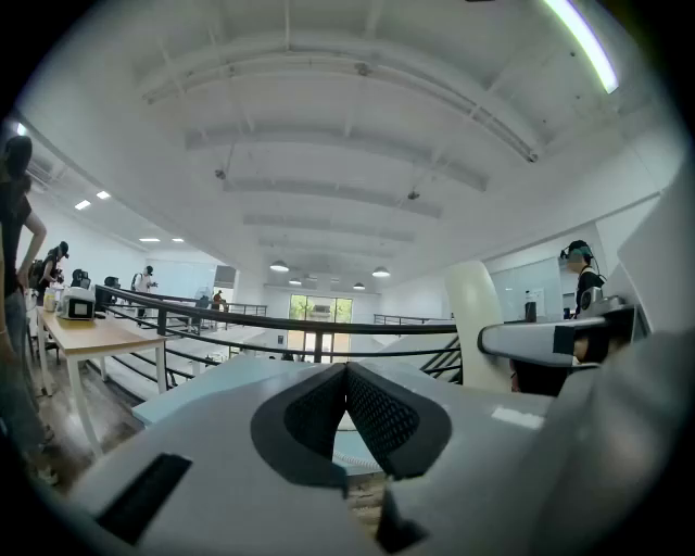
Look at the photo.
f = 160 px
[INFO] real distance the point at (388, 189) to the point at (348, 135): 1.64 metres
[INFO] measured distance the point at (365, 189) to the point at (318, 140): 1.64 metres
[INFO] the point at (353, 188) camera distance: 3.57 metres
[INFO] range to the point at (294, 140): 2.13 metres
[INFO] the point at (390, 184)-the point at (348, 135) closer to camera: The point at (348, 135)
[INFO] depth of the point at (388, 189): 3.49 metres
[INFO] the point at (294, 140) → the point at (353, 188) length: 1.75 metres
